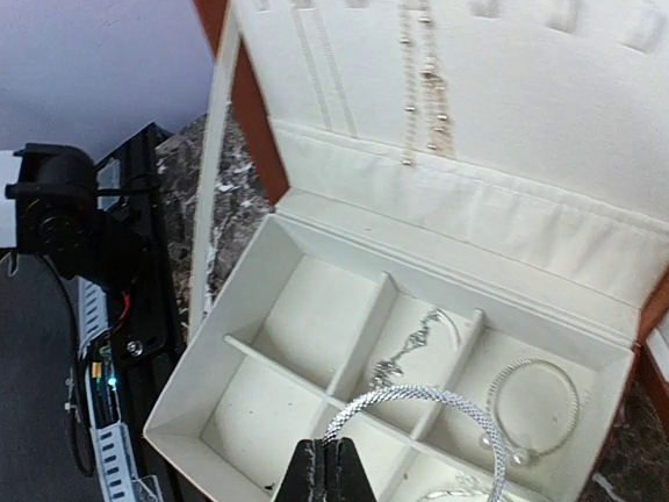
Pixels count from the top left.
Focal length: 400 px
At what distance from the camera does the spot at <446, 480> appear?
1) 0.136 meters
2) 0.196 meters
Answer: 2
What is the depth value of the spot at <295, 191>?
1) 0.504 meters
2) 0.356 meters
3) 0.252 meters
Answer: 3
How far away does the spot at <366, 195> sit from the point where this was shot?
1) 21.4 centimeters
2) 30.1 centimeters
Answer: 1
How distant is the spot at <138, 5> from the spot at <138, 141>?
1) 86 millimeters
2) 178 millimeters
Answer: 2
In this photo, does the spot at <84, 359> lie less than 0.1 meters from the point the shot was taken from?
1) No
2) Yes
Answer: 1
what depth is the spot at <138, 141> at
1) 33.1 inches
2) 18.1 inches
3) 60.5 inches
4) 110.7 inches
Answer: 2
